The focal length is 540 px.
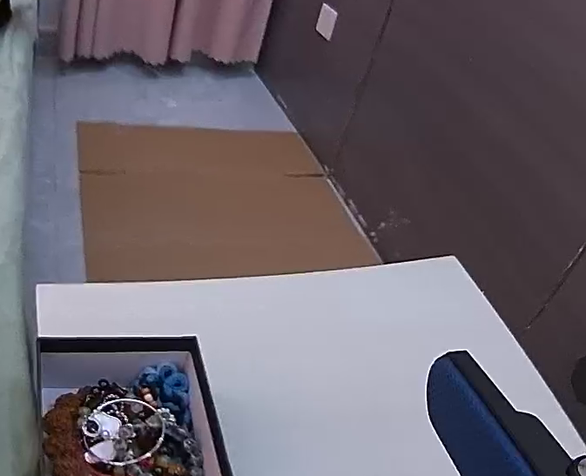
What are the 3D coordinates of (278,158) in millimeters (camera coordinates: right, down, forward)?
(-40, -220, 1491)

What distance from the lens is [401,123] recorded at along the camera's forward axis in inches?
46.77

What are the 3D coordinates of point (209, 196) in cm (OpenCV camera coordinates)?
(-20.1, -10.0, 127.8)

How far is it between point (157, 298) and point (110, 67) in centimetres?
146.3

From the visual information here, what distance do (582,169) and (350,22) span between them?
0.793 metres

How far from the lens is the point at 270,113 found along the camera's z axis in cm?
168.9

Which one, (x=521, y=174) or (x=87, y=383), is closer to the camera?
(x=87, y=383)

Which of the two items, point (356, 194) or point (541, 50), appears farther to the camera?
point (356, 194)

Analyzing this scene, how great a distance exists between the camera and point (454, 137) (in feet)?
3.430

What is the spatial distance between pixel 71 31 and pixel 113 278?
924mm

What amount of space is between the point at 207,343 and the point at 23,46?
0.610 m

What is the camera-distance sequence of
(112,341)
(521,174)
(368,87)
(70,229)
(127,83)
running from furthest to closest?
(127,83) > (368,87) > (70,229) > (521,174) > (112,341)

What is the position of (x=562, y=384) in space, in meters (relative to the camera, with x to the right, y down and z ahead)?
(0.464, 0.249, 0.805)

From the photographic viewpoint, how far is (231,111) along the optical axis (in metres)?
1.634

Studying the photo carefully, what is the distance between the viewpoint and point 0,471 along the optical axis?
273 mm

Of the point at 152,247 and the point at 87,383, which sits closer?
the point at 87,383

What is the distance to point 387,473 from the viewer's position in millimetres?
363

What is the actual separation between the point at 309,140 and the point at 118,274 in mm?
776

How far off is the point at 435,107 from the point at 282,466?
908mm

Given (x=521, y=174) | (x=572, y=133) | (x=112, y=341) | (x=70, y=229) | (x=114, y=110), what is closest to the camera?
(x=112, y=341)

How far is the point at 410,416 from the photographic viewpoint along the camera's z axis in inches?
16.10

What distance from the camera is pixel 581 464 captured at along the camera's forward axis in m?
0.075

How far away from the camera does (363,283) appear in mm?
513
